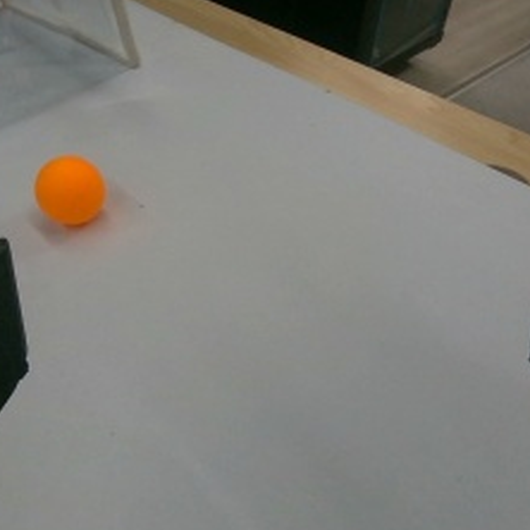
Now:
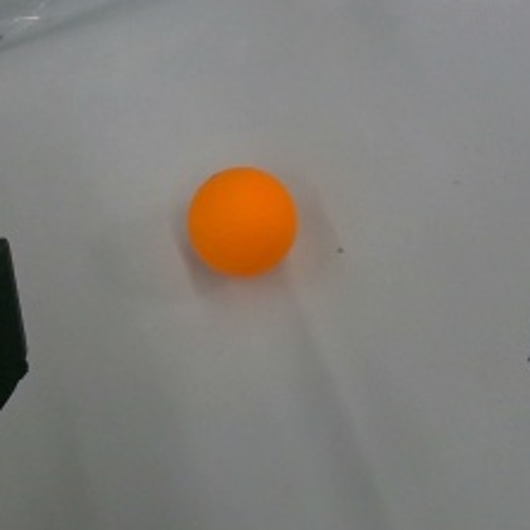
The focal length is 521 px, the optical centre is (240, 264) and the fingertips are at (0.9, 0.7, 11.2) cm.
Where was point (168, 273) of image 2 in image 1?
[30, 242]
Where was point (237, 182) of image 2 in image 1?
[60, 162]
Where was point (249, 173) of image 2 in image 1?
[66, 157]
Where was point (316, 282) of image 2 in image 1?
[132, 224]
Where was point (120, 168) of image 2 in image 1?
out of view
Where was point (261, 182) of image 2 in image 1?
[74, 160]
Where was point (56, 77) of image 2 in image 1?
out of view
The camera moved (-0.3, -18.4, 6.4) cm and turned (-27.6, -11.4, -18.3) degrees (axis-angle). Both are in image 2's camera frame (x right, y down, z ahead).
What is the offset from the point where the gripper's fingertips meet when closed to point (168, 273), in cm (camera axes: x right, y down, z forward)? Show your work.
Match in image 1: (30, 242)
Lens distortion: small
With the camera's turn undone = (30, 242) rotated by (27.6, 11.4, 18.3) degrees = (180, -84)
Parallax in y = -84 - 273 = -357 px
Pixels from centre = -84 - 264 = -348 px
Depth = (focal length * move down - pixels from centre * move ahead) / parallax = (521 * (-18.4) - (-348) * 6.4) / (-357) = (-9586.4 - (-2227.2)) / (-357) = -7359.2 / (-357) = 20.6 cm
Right of the camera = (x - centre x) * depth / focal length = (168 - 240) * 20.6 / 521 = -2.8 cm
Down from the camera = (y - centre y) * depth / focal length = (273 - 264) * 20.6 / 521 = 0.4 cm
From the fingertips = (right, down, depth) - fingertips = (-2.8, 0.4, 20.6) - (0.9, 0.7, 11.2) = (-3.7, -0.3, 9.4) cm
Between the fingers? no
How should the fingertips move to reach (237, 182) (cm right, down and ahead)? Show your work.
Match in image 1: (60, 162)
Lens distortion: small
With the camera's turn undone = (60, 162) rotated by (27.6, 11.4, 18.3) degrees = (233, -188)
Parallax in y = -188 - 182 = -370 px
Pixels from centre = -188 - 264 = -452 px
Depth = (focal length * move down - pixels from centre * move ahead) / parallax = (521 * (-18.4) - (-452) * 6.4) / (-370) = (-9586.4 - (-2892.8)) / (-370) = -6693.6 / (-370) = 18.1 cm
Right of the camera = (x - centre x) * depth / focal length = (237 - 240) * 18.1 / 521 = -0.1 cm
Down from the camera = (y - centre y) * depth / focal length = (182 - 264) * 18.1 / 521 = -2.8 cm
From the fingertips = (right, down, depth) - fingertips = (-0.1, -2.8, 18.1) - (0.9, 0.7, 11.2) = (-1.0, -3.5, 6.9) cm
Between the fingers? no
